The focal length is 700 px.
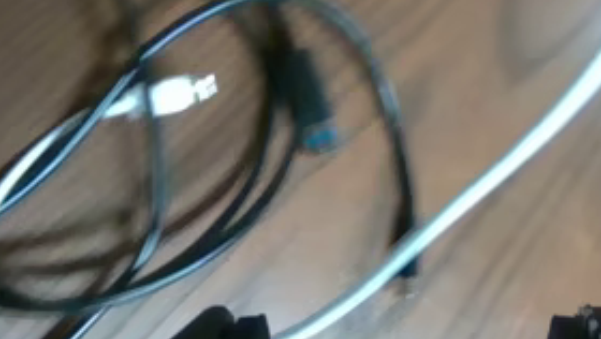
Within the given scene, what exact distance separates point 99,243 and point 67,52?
0.060 metres

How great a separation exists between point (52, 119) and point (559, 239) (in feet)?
0.727

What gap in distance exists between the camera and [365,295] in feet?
0.888

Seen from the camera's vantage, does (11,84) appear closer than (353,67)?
Yes

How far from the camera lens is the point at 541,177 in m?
0.316

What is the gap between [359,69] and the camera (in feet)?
0.906

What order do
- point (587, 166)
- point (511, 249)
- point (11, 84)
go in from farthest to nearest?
point (587, 166) → point (511, 249) → point (11, 84)

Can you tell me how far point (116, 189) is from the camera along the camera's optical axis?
234 mm

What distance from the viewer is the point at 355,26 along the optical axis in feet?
0.906

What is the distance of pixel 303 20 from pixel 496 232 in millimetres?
125

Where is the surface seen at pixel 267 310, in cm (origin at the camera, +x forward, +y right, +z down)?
(25.4, -1.0, 4.8)

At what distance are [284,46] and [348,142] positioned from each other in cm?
4.5

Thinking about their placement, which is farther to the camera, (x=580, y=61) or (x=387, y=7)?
(x=580, y=61)

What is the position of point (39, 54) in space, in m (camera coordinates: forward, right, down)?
(0.226, -0.079, -0.036)

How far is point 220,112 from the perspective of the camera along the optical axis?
250 millimetres

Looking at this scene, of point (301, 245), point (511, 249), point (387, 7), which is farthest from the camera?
point (511, 249)

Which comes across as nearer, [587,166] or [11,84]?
[11,84]

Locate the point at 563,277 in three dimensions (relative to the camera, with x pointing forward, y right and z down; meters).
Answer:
(0.318, 0.123, 0.051)

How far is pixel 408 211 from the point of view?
0.279 m

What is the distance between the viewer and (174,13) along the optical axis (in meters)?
0.245

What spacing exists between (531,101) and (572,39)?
1.83 inches

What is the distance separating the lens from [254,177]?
0.831ft

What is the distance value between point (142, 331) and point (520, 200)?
0.169m
